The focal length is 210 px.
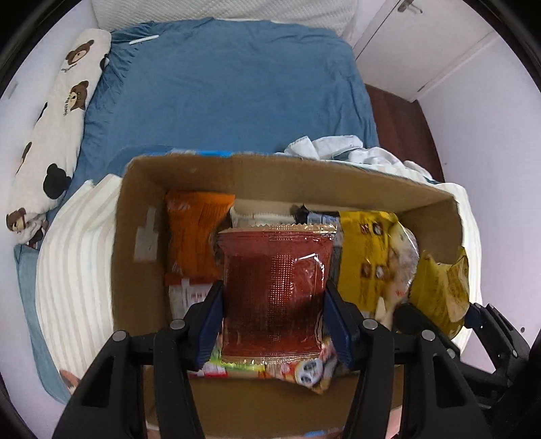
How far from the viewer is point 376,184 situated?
6.55 inches

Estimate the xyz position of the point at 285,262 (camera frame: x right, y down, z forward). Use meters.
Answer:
(0.007, 0.016, 0.103)

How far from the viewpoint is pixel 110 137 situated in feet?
1.715

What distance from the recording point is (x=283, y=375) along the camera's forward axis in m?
0.189

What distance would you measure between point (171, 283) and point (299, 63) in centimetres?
92.0

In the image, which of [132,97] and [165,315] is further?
[132,97]

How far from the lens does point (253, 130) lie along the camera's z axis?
62.0 cm

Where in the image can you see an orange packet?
(192, 243)

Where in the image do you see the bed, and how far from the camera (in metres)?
(230, 88), 0.621 metres

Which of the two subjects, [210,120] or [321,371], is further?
[210,120]

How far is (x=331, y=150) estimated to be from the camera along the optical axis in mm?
503

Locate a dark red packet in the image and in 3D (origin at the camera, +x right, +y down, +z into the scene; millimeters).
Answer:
[276,290], at (2, 31, 102)

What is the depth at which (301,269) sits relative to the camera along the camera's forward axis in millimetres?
102

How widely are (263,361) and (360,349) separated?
6.0 centimetres

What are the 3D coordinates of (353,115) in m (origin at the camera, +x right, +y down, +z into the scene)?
(0.314, -0.439, 0.666)

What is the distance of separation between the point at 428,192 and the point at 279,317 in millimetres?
191

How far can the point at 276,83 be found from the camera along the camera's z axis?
64.7cm

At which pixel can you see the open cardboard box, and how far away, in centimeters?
(145, 256), 16.9 centimeters

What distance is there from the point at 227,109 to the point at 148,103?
31.1 centimetres

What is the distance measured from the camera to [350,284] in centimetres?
20.6

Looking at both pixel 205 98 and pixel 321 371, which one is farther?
pixel 205 98
